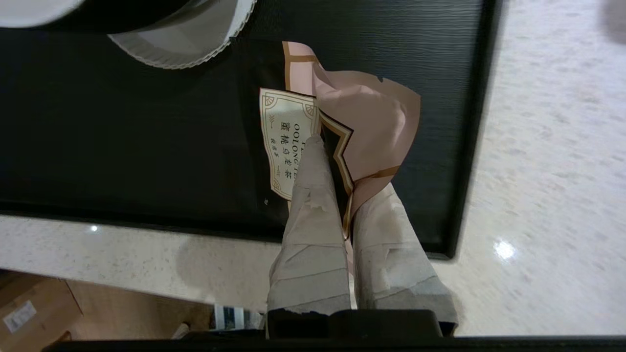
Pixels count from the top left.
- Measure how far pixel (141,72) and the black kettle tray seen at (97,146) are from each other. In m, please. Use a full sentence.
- Between pixel (141,72) and the black kettle tray seen at (97,146), the distance is 0.067 m.
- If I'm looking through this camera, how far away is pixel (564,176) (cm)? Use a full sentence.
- Pixel (564,176) lies at roughly 16.5 cm from the camera.
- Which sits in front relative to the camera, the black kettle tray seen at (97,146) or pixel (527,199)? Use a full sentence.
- Looking at the black kettle tray seen at (97,146) and pixel (527,199), the camera sits closer to pixel (527,199).
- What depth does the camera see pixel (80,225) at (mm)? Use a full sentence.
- Measured from the camera, pixel (80,225) is 251 mm away.
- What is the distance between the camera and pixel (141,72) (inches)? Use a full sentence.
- The camera is separated from pixel (141,72) by 7.5 in.
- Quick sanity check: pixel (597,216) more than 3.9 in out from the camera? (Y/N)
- Y
